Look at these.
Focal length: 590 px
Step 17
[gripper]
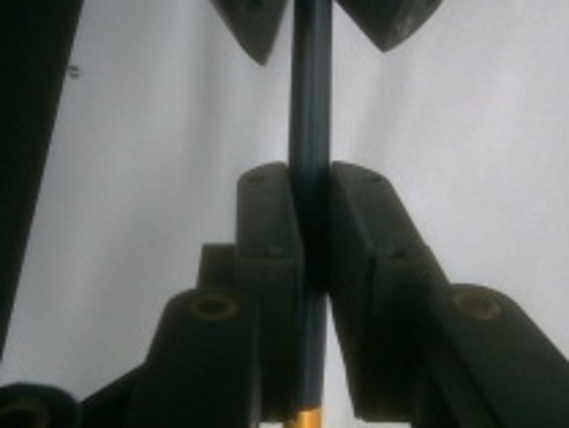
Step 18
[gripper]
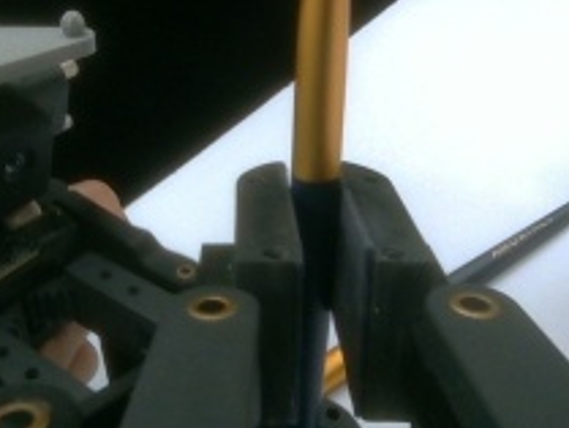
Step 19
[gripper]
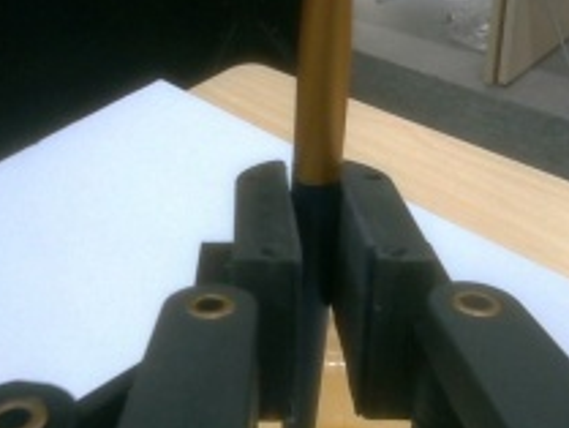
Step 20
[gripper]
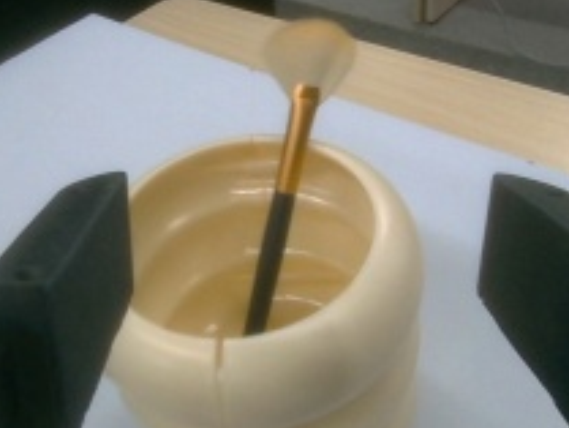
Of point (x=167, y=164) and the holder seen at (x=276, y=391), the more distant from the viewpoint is point (x=167, y=164).
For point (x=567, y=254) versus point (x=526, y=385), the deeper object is point (x=526, y=385).
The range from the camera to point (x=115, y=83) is 423 millimeters.
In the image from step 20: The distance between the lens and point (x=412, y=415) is 216 millimeters.
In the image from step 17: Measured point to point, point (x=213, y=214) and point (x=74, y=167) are 36 millimeters apart.
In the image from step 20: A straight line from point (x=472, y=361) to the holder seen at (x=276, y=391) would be 127 millimeters long.
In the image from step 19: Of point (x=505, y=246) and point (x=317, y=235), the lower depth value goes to point (x=317, y=235).
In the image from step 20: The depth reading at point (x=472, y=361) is 244 millimeters.
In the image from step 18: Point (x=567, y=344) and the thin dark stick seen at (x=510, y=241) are 52 millimeters apart.
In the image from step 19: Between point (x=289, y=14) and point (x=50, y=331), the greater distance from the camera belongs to point (x=289, y=14).
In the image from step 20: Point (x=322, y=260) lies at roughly 232 millimeters from the camera.
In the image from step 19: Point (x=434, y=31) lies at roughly 1998 millimeters from the camera.
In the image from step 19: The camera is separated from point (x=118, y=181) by 400 millimeters.
